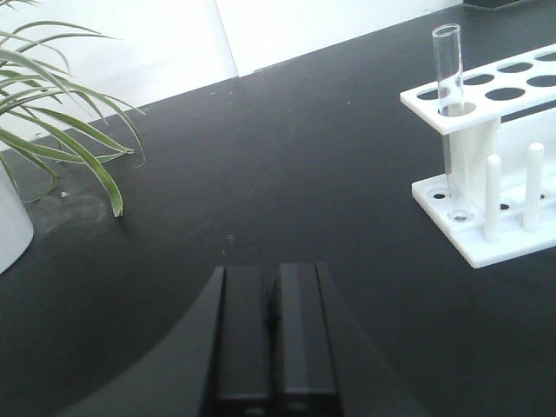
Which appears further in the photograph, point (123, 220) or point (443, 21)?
point (443, 21)

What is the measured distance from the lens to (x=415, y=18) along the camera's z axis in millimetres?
825

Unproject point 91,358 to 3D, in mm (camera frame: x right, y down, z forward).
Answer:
(-131, 124, 318)

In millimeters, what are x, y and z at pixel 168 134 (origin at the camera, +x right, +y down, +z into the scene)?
(-154, -87, 661)

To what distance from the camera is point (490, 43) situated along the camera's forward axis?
627 mm

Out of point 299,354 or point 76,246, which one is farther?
point 76,246

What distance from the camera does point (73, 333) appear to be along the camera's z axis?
346mm

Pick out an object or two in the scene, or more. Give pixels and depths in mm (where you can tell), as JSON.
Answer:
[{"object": "potted plant", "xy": [52, 139]}, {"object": "tube", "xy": [448, 69], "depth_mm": 272}]

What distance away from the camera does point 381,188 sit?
397 millimetres

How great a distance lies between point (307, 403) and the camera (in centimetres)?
7.2

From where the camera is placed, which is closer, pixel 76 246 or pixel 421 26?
pixel 76 246

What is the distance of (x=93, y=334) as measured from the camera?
0.34 m

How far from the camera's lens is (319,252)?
0.35 m

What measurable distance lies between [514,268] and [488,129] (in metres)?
0.09

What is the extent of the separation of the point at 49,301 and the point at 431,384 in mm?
326

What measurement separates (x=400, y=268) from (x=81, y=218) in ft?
1.22

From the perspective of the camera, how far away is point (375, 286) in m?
0.30

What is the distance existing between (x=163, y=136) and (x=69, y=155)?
5.38 inches
